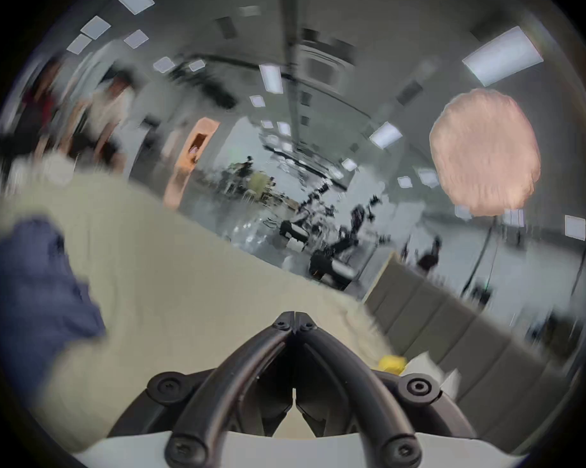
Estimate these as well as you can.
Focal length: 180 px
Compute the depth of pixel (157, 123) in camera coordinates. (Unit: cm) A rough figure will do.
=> roughly 467 centimeters
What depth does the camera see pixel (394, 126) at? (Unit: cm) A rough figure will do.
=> roughly 303 centimeters
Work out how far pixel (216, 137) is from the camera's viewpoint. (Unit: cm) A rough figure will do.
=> roughly 589 centimeters
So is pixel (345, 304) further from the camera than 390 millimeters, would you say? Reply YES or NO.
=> YES
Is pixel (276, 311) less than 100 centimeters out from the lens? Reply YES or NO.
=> YES
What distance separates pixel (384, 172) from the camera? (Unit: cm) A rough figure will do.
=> roughly 553 centimeters
